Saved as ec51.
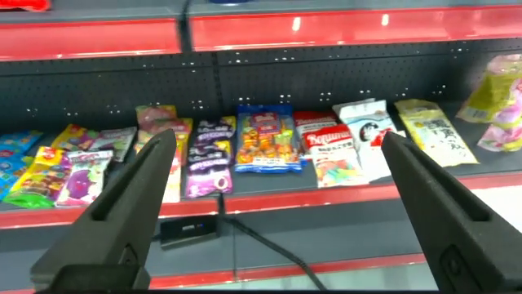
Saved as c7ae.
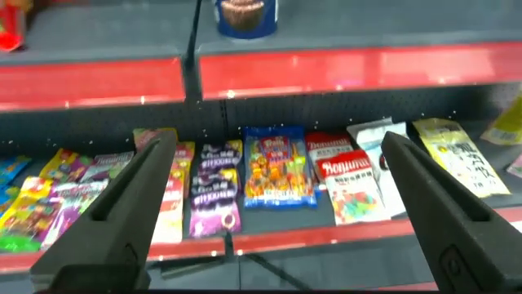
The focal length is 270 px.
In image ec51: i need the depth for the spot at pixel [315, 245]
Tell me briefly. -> Depth: 37.0 inches.
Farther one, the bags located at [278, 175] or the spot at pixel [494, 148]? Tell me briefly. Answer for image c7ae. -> The spot at pixel [494, 148] is deeper.
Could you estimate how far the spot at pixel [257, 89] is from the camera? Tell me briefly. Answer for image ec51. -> 29.5 inches, roughly.
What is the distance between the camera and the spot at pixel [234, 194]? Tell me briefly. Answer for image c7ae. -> Close to 23.8 inches.
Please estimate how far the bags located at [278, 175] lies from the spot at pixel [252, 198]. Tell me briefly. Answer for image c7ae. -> 3.2 inches
